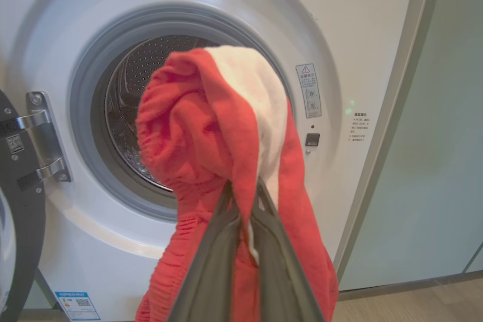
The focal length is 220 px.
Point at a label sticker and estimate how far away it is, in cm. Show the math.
Position in the image: (305, 70)
Endpoints: (304, 64), (315, 116)
Apparent size = √((315 − 304)² + (116 − 64)²) = 53 px
True size ≈ 7.9 cm
Depth = focal length × true size ÷ apparent size = 220 × 7.9 ÷ 53 = 32.8 cm
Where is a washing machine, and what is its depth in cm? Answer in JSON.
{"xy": [64, 57], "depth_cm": 27.5}
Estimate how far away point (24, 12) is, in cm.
23.8
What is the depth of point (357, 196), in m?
0.41
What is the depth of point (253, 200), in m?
0.09
